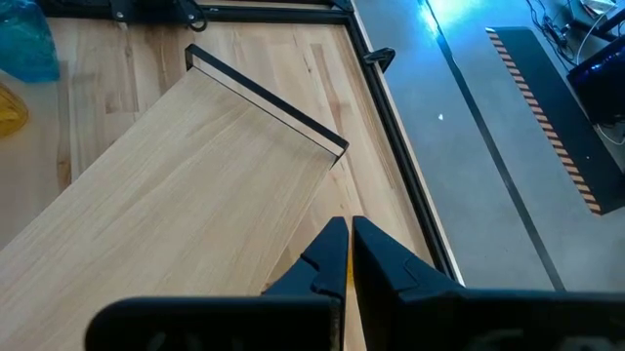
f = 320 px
Prompt: What distance separates the point at <89, 174> from the camera?
Response: around 11.4 inches

Prompt: How far is the point at <267, 112> from where the picture was taken?
Response: around 14.5 inches

Prompt: From the camera's point of view, is the point at <245, 18> or the point at <171, 233> farther away?
Response: the point at <245, 18>

Prompt: Please compute the straight-line distance between the point at <408, 83> and the point at <89, 174>.
Response: around 73.0 inches

